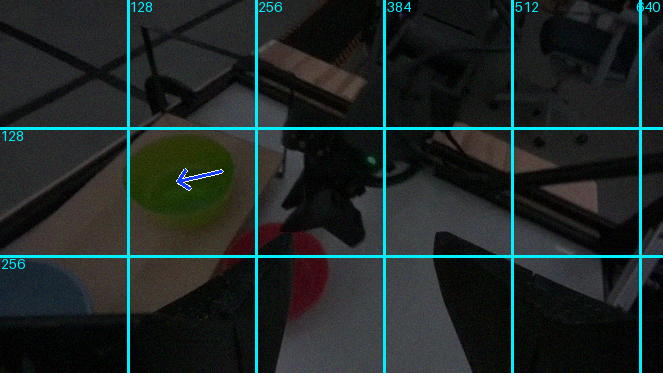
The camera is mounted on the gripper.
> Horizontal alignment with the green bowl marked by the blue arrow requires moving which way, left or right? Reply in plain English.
Should be left.
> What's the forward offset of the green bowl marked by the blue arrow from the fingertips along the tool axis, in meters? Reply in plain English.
Approx. 0.305 metres.
